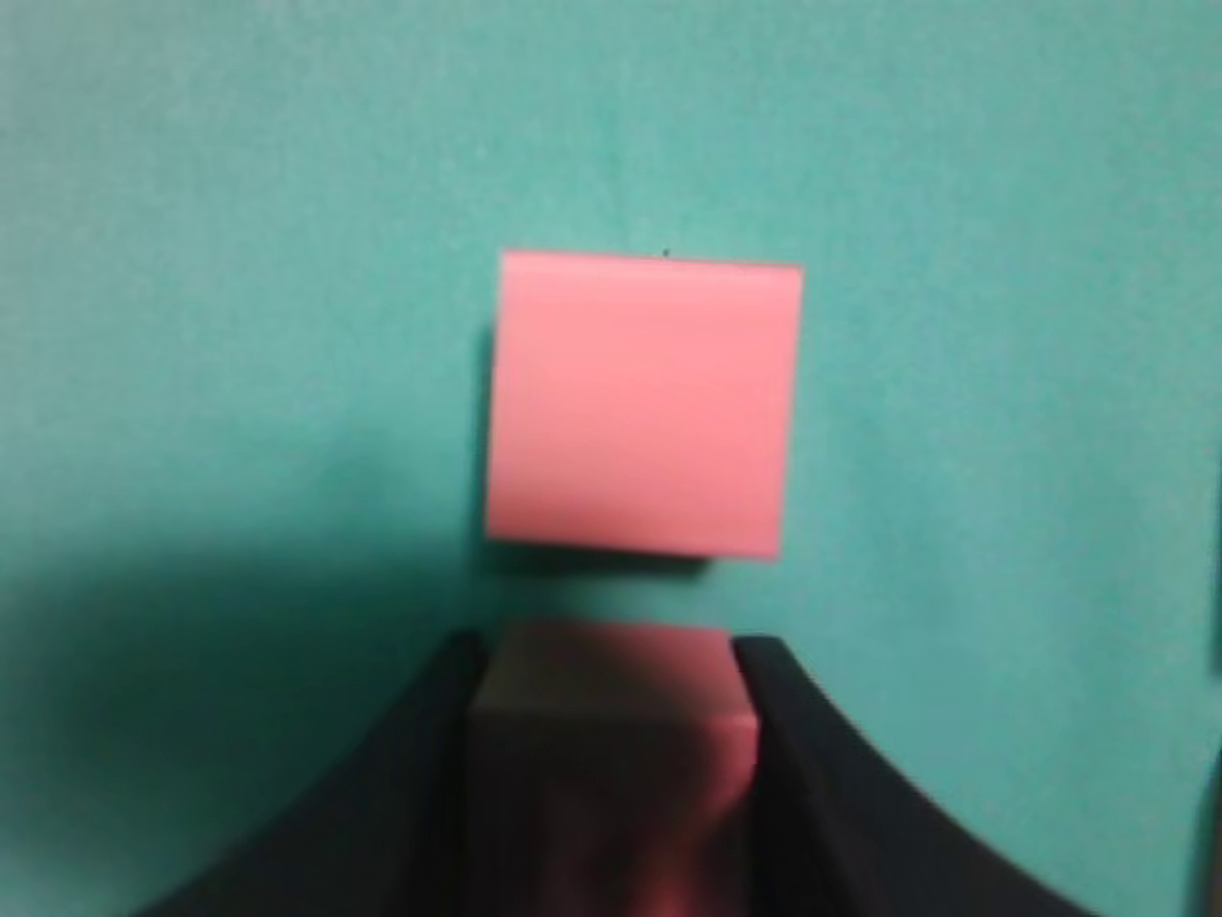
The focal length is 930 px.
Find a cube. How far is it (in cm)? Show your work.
Location: (642, 371)
Opposite edges: (493, 393), (788, 414)
Size in pixels = √((788 - 493)² + (414 - 393)²) = 296 px
Physical size ≈ 3.0 cm
Depth = focal length × physical size / size in pixels = 930 × 3.0 / 296 = 9.4 cm
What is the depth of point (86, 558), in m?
0.129
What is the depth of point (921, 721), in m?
0.125
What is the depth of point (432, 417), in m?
0.125
